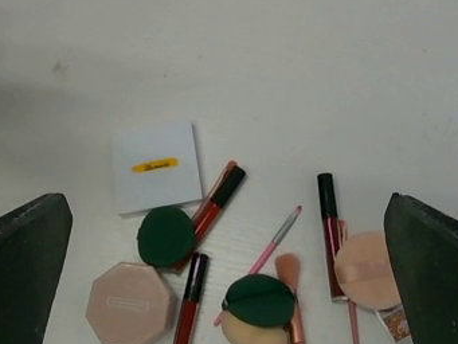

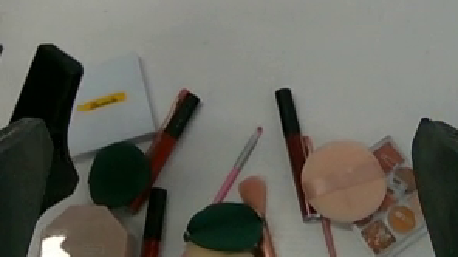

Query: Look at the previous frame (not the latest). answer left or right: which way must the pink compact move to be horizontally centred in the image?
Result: Right.
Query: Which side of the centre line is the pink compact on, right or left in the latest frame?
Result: Right.
